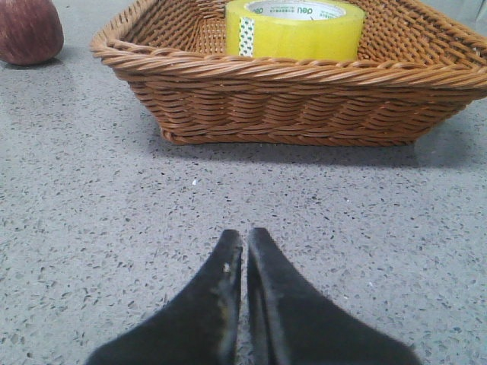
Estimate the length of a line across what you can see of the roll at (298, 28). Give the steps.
Actual size ≈ 10.3 cm
Edges: (226, 26), (361, 31)
Size in pixels = √((361 - 226)² + (31 - 26)²) = 135 px
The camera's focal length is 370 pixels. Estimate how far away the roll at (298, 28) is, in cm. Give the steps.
Distance from the camera = focal length · actual size / size in pixels = 370 · 10.3 / 135 = 28.2 cm
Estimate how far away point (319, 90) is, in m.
0.204
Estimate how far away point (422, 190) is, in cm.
21.9
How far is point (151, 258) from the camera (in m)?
0.168
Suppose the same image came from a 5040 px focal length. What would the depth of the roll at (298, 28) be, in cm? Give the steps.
Distance from the camera = focal length · actual size / size in pixels = 5040 · 10.3 / 135 = 384.5 cm
